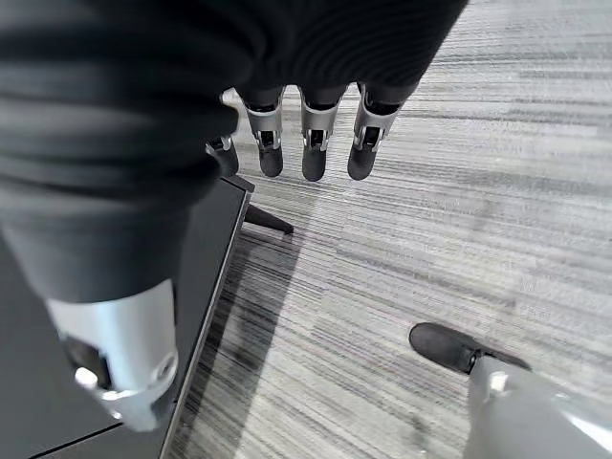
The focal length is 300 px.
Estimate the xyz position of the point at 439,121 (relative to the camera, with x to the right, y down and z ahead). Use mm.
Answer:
(298, -245, 611)

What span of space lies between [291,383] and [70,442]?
1.348 ft

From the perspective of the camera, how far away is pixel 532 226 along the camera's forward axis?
20.58 inches

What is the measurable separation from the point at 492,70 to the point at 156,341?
2.447 ft

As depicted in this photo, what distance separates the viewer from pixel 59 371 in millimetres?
330

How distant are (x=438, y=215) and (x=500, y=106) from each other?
228 mm

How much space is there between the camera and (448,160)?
0.595m

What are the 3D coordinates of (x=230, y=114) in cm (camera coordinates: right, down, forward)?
(-1.5, -3.2, 7.5)

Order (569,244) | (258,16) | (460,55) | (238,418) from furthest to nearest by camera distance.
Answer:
(238,418)
(460,55)
(569,244)
(258,16)

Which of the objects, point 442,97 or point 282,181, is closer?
point 442,97

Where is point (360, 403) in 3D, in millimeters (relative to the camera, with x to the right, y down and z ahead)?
(135, 315, 597)

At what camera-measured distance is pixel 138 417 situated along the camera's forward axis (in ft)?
0.263

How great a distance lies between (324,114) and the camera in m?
0.131

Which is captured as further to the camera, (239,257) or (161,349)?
(239,257)

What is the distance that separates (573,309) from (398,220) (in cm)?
31.0

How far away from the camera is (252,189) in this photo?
51.7 cm

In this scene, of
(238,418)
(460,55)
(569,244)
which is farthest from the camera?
(238,418)

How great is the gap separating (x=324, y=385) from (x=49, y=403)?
468mm

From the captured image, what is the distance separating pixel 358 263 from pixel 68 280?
613 millimetres

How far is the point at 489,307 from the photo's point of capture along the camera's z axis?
20.95 inches

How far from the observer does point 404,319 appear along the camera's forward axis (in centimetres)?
58.7

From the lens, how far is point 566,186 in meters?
0.509
